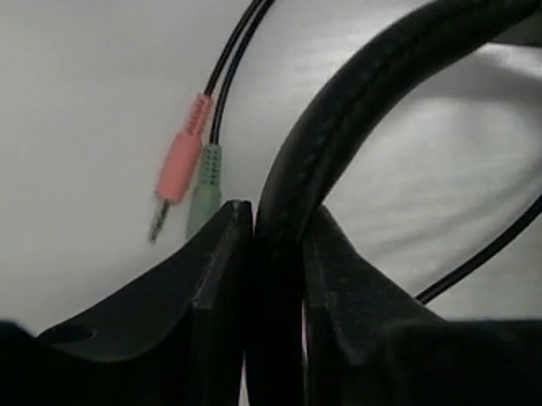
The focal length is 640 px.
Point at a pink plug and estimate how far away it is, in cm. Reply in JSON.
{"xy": [178, 172], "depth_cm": 19.5}
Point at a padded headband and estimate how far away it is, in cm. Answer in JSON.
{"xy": [392, 62], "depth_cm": 13.2}
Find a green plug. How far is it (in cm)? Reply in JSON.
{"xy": [206, 194], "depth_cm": 19.6}
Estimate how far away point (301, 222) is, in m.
0.123
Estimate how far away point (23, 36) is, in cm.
20.2
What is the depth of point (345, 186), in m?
0.198
